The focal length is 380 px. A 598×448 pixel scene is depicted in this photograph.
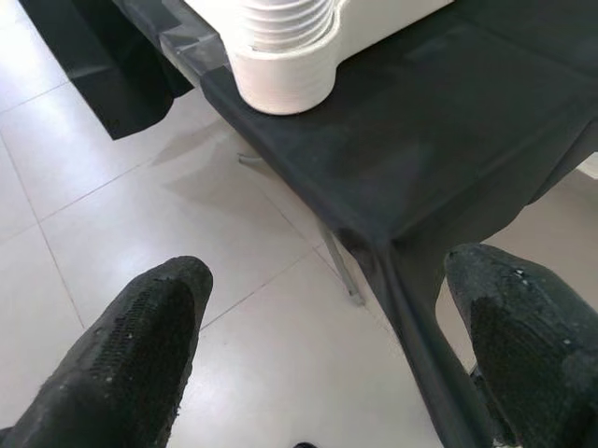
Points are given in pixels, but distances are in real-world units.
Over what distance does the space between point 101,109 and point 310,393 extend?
82.2cm

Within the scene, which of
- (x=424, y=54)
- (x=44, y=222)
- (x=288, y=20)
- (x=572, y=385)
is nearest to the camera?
(x=572, y=385)

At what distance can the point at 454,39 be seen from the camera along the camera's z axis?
319 millimetres

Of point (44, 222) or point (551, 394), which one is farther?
point (44, 222)

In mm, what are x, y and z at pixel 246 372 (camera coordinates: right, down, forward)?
(-130, 332, 852)

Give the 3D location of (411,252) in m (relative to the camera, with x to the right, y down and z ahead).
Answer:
(0.066, 0.017, 0.234)

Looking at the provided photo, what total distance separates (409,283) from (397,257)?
0.019 m

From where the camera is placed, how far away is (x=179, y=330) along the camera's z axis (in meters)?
0.080

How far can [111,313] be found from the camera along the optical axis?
2.80 inches

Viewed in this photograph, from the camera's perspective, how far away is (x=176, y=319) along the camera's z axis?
0.260ft

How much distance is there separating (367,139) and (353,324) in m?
0.686

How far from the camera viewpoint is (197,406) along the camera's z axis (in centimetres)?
82.4

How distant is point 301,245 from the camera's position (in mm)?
1005

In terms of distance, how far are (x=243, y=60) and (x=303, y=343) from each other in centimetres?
73.6

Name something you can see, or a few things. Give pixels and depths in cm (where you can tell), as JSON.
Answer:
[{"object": "ribbed socket", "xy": [279, 55], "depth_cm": 23.2}, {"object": "worktop", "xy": [448, 122]}]

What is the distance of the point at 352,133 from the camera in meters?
0.266

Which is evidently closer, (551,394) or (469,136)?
(551,394)

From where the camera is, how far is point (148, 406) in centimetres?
6.5
